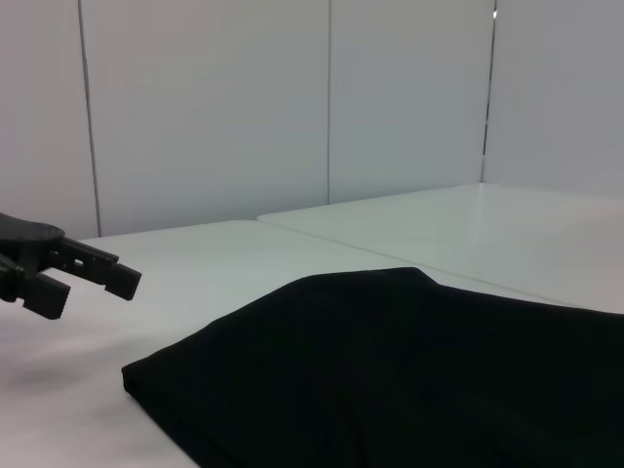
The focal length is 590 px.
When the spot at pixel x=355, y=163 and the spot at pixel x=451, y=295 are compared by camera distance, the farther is the spot at pixel x=355, y=163.
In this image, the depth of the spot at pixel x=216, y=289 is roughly 56 centimeters.
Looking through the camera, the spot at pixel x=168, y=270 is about 63 centimeters away.
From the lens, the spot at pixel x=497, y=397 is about 35 centimeters away.
